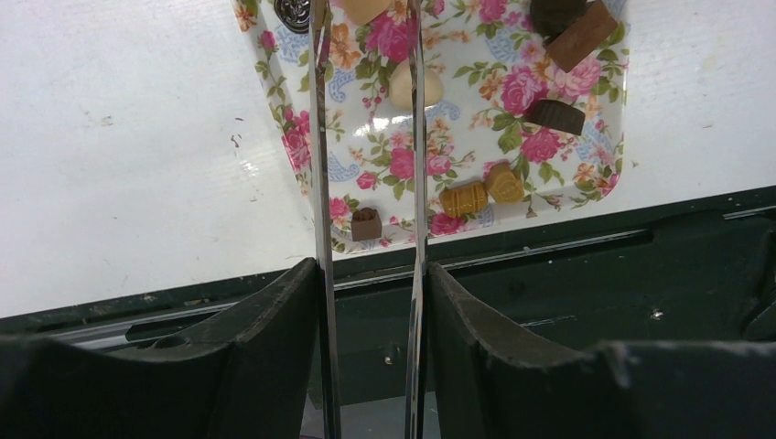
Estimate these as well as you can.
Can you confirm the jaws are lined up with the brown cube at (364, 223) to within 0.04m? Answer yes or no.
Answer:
No.
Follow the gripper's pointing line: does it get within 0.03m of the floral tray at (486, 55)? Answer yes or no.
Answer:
No.
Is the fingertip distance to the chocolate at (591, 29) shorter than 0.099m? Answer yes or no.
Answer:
No.
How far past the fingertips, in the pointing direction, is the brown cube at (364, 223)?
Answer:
About 0.093m.
